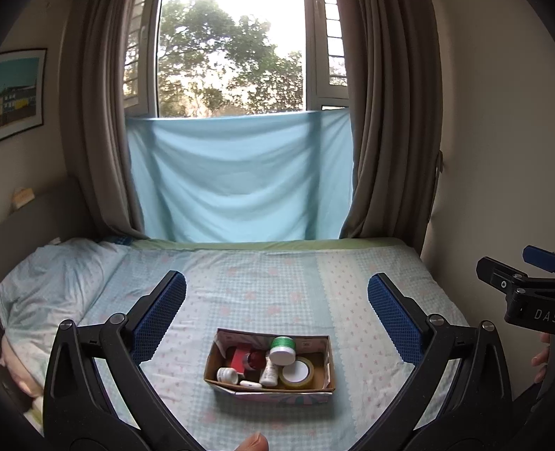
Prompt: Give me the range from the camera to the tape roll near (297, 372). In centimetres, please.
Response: approx. 48.6 cm

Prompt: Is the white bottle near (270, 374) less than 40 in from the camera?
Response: yes

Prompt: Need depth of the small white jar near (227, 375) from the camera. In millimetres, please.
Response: approx. 441 mm

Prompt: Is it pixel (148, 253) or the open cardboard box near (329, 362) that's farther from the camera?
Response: pixel (148, 253)

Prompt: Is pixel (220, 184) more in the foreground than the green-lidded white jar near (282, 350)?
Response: no

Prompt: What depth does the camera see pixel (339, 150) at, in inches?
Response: approx. 42.6 in

